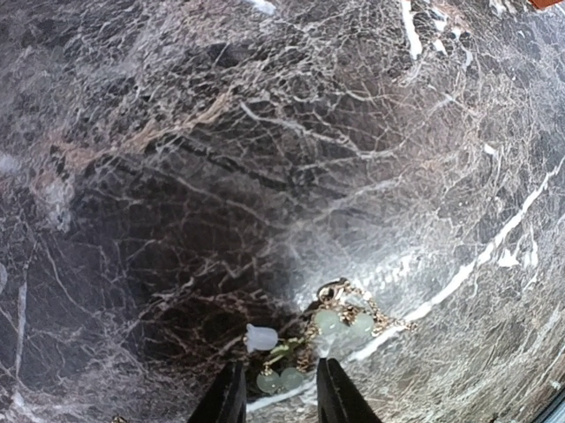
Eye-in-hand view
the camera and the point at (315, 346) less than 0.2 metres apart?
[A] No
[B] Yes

[B]

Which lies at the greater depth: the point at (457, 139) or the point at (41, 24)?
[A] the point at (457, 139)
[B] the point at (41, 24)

[A]

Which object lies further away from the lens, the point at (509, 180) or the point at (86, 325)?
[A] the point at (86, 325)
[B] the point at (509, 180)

[B]

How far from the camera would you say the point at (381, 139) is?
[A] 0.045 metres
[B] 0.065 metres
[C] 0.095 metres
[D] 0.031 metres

[C]

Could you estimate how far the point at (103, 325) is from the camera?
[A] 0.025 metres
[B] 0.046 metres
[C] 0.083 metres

[C]

